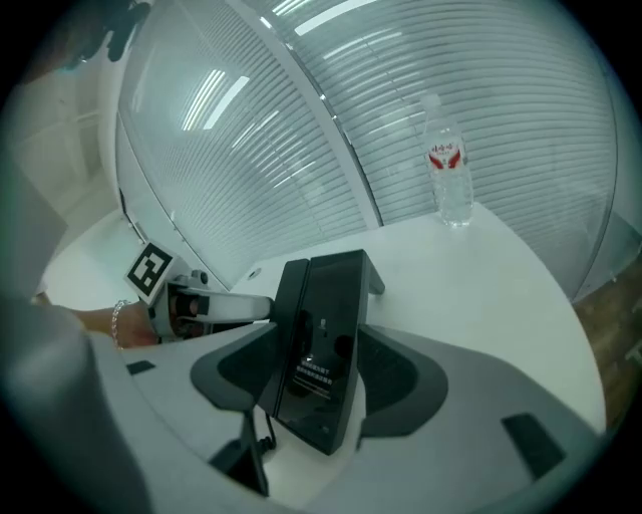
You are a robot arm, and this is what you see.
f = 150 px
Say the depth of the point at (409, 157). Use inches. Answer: 11.1
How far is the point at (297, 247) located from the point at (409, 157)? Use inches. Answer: 17.7
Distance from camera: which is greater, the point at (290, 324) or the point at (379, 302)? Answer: point at (379, 302)
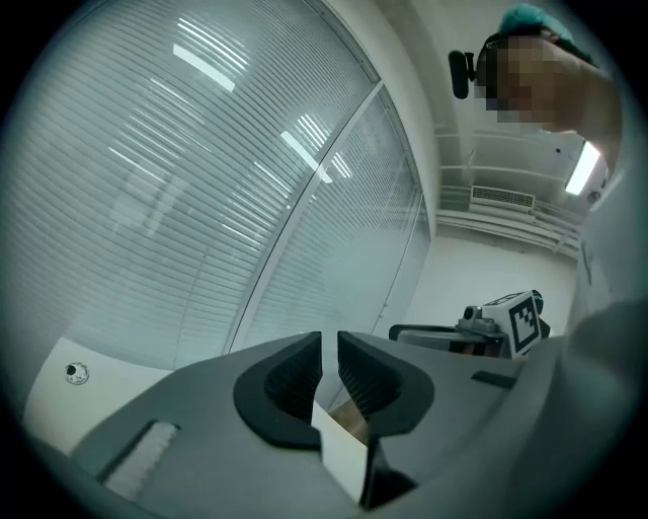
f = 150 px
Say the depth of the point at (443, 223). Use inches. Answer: 84.1
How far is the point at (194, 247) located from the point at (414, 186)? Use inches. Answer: 64.8
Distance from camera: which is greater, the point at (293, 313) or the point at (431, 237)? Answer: point at (431, 237)
